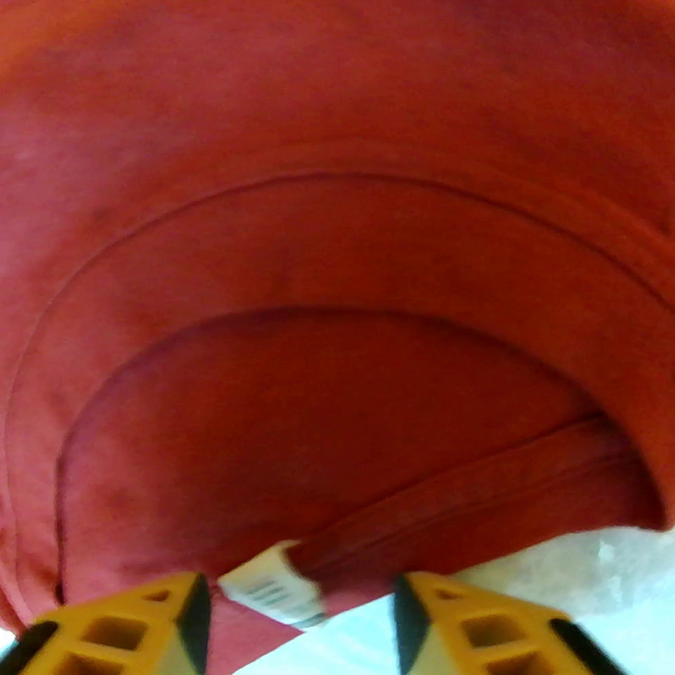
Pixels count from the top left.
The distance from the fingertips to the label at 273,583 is 0.9 cm.
